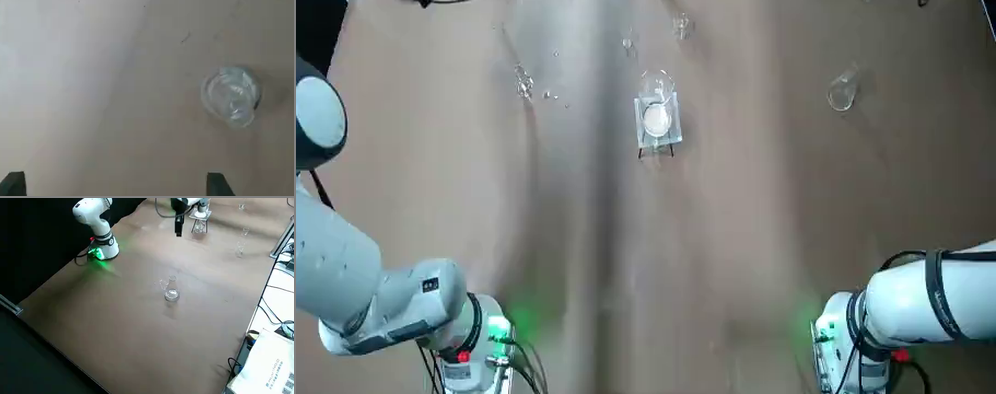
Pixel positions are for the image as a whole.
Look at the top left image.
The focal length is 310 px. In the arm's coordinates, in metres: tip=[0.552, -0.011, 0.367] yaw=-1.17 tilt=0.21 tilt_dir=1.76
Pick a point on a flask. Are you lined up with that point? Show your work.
Flask: pixel (231, 95)
Going straight down, the gripper lands at: (175, 85)
Error right in the picture ≈ 0.092 m
Error up in the picture ≈ -0.015 m
Picture right, in the arm's axes = (cos(yaw), sin(yaw)) = (cos(-1.17), sin(-1.17)) = (0.390, -0.921)
Picture up, in the arm's axes = (-sin(yaw), cos(yaw)) = (0.921, 0.390)
Move = error right · picture right + error up · picture up = 0.092 · (0.390, -0.921) + (-0.015) · (0.921, 0.390) = (0.022, -0.091) m
Target = tip + move = (0.552, -0.011) + (0.022, -0.091) = (0.574, -0.102) m
Length of the move = √(0.022² + (-0.091)²) = 0.094 m
Lined up (within 0.02 m)? 0.094 ≥ 0.02, so no
